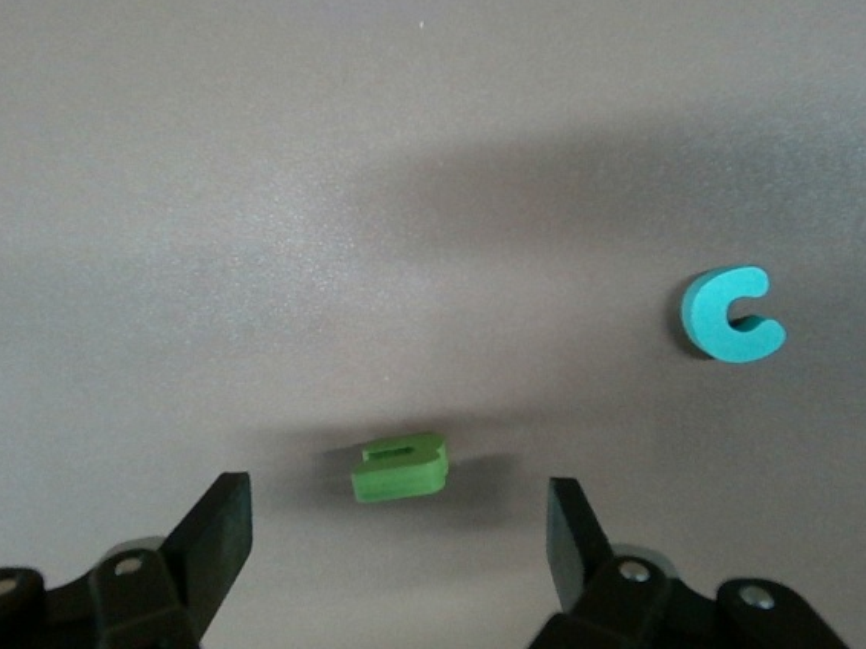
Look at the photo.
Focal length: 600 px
**Question:** The gripper should point straight at the light blue C-shaped letter located at (748,339). How far must it move in each in-plane direction? Report lengths in mm.
**Answer:** 91 millimetres right, 50 millimetres up.

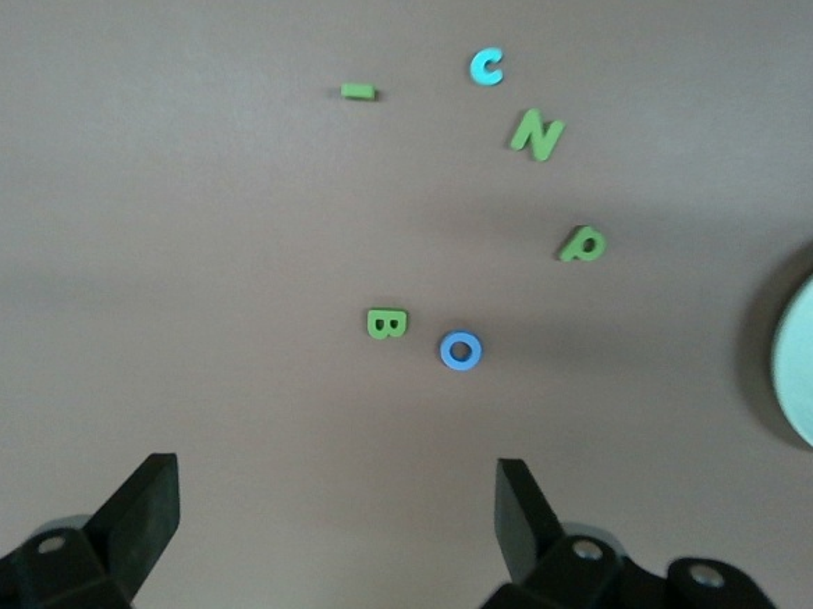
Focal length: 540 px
**Question:** The gripper should point straight at the light blue C-shaped letter located at (489,56). How far must it move in each in-plane direction? Report lengths in mm.
**Answer:** 96 millimetres right, 206 millimetres up.

